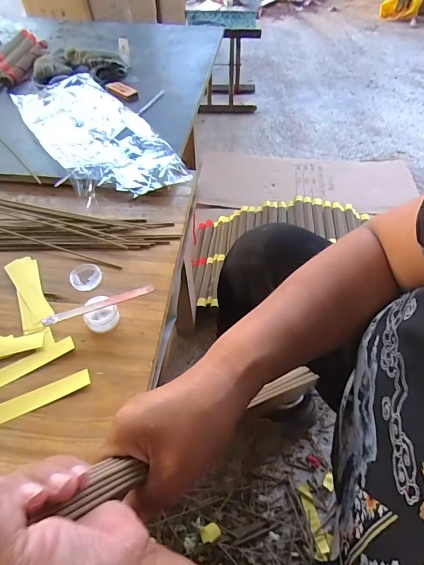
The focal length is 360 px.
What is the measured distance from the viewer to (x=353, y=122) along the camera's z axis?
143.2 centimetres

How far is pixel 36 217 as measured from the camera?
525 millimetres

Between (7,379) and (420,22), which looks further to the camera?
(420,22)

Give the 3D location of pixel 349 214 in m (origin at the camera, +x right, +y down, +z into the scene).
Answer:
(0.363, -0.180, 0.943)

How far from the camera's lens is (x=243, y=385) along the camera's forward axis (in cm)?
23.1

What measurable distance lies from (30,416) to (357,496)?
300 millimetres

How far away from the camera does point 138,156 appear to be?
0.584 meters

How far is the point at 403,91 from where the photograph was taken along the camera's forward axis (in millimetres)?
1584

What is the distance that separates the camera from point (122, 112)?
2.128 ft

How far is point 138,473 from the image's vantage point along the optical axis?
0.216 m

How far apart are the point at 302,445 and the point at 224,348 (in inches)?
23.40

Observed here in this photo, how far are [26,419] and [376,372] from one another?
1.053 ft

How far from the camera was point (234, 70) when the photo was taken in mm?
1512

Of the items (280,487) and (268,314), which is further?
(280,487)

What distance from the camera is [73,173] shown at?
1.754 ft

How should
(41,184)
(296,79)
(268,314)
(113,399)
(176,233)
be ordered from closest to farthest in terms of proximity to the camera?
(268,314), (113,399), (176,233), (41,184), (296,79)

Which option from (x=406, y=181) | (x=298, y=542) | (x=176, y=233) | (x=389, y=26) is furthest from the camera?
(x=389, y=26)

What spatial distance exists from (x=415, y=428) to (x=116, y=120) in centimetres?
63.1

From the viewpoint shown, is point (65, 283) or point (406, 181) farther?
point (406, 181)

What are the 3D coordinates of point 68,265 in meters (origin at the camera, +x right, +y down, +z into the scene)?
(-0.186, -0.023, 0.474)

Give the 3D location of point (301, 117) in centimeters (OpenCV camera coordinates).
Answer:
(36.7, -68.0, 148.0)

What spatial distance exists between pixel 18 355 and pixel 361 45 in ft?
7.169

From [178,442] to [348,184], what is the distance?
1178 millimetres
